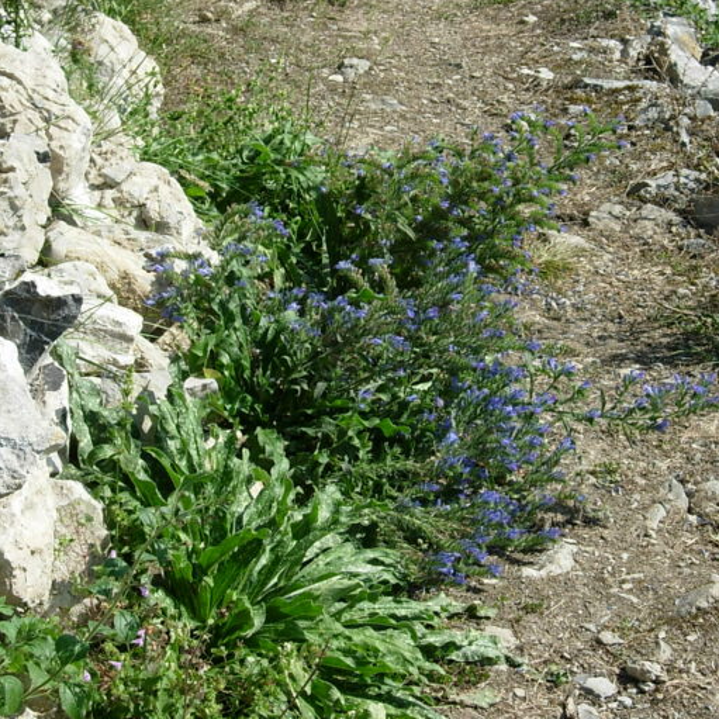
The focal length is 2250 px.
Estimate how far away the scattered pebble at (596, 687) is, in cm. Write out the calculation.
Endpoints: (580, 680), (616, 694)
Physical size ≈ 4.5 cm
Apparent size = √((616 − 580)² + (694 − 680)²) = 39 px
Distance = focal length × physical size ÷ apparent size = 2250 × 4.5 ÷ 39 = 259.6 cm
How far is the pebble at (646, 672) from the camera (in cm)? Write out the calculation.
Endpoints: (621, 672), (664, 672)
Physical size ≈ 5.0 cm
Apparent size = 664 − 621 = 43 px
Distance = focal length × physical size ÷ apparent size = 2250 × 5.0 ÷ 43 = 261.6 cm
